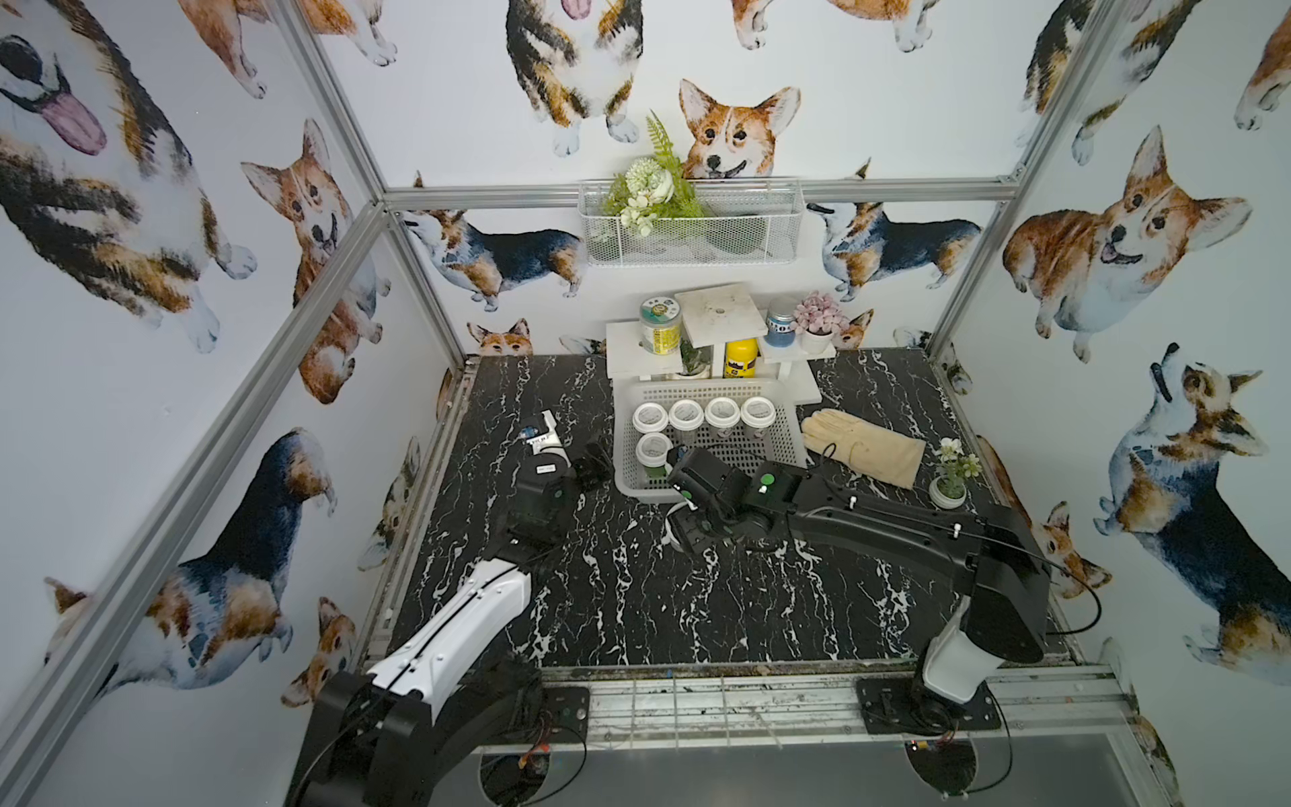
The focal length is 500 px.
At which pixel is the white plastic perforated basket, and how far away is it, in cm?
(785, 445), 98.7 cm
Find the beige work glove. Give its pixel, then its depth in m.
(850, 437), 1.077 m
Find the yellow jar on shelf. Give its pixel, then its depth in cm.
(741, 358), 109.9 cm
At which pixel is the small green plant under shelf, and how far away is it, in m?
(694, 359), 1.124 m
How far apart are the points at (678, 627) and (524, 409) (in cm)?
58.7
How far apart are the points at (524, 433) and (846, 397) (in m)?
0.754
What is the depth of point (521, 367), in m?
1.224
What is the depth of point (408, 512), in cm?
103.0
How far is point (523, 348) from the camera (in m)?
1.261
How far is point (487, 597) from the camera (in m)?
0.537
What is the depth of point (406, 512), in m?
1.030
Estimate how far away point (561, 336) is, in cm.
123.8
